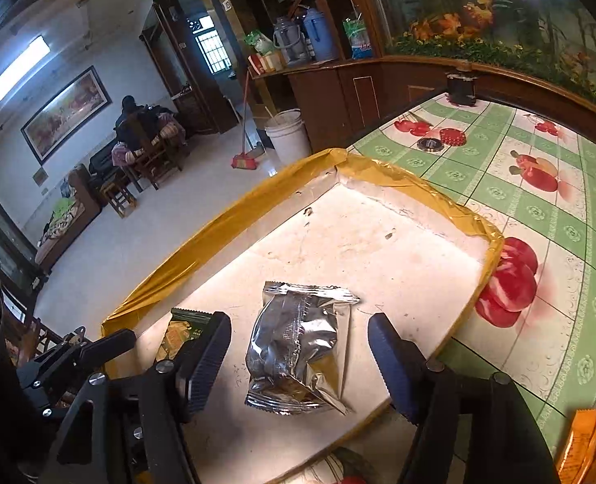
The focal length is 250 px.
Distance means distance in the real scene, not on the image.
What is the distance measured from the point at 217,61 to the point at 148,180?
9.640 feet

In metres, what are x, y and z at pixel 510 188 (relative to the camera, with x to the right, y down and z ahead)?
(0.226, -0.060, 0.193)

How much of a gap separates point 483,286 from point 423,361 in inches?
2.79

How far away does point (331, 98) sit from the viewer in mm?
1269

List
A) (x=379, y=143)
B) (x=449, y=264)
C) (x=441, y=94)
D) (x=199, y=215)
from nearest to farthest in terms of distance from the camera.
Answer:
(x=449, y=264)
(x=379, y=143)
(x=441, y=94)
(x=199, y=215)

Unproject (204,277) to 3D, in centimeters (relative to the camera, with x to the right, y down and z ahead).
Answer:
(-8.9, 3.3, 22.6)

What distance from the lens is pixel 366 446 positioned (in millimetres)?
104

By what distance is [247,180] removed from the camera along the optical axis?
78.48 inches

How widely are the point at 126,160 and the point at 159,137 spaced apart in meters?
0.495

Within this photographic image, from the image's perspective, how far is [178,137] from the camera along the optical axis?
2.810 m

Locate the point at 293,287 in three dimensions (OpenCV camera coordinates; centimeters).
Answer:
(-0.3, 3.2, 17.5)

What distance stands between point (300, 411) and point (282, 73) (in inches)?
67.77

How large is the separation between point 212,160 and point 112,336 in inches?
111.52

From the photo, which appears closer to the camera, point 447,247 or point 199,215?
point 447,247

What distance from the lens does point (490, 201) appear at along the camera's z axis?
0.191m

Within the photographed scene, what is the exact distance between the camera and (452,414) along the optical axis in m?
0.047

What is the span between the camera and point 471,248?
155 millimetres

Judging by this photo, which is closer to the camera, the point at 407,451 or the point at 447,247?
the point at 407,451

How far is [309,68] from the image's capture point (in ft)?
3.910

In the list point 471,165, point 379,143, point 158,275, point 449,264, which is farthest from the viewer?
point 379,143

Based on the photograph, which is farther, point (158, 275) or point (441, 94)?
point (441, 94)

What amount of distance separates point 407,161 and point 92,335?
2184 mm

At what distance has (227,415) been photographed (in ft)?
0.450
